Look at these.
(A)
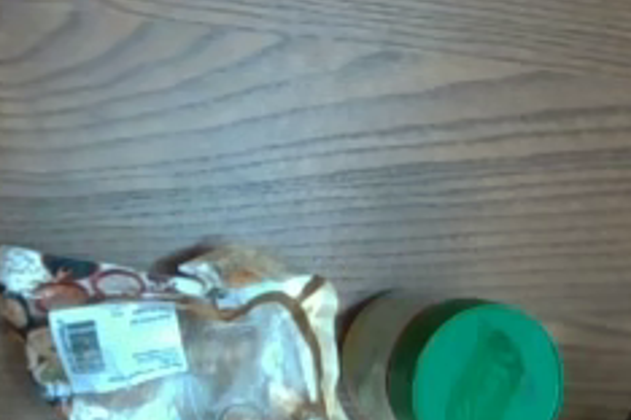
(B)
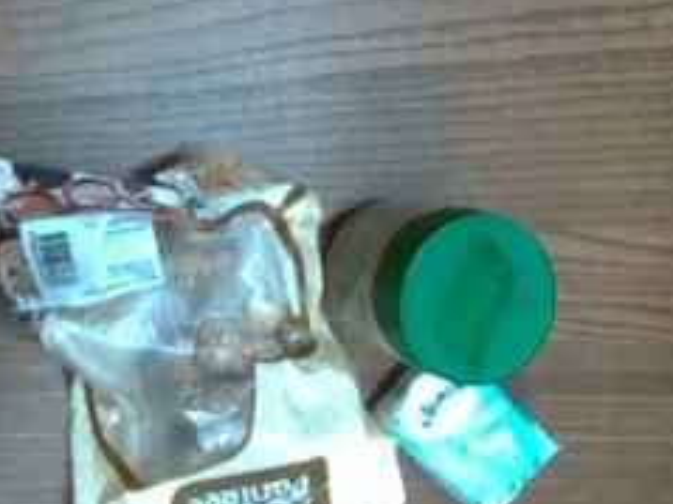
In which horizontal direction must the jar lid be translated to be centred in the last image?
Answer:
Left
